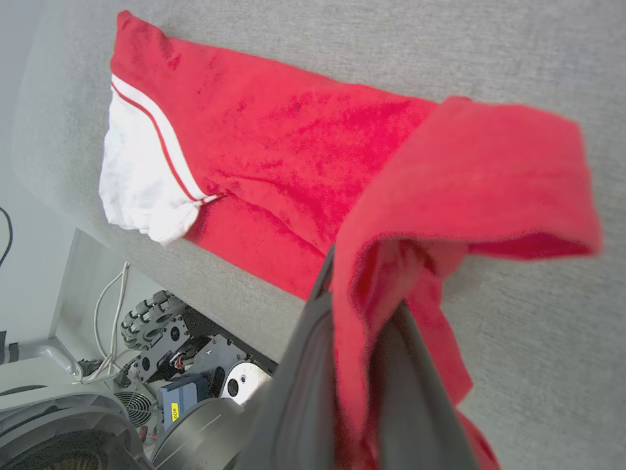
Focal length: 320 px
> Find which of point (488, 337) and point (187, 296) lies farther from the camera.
Point (187, 296)
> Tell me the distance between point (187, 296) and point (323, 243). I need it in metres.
0.16 meters
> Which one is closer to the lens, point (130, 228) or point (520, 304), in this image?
Point (520, 304)
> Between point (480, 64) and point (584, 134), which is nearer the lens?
Point (584, 134)
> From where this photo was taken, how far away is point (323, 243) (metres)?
0.20 meters
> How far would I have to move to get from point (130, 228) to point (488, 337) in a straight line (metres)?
0.31 meters
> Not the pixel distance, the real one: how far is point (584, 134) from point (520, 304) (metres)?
0.09 meters
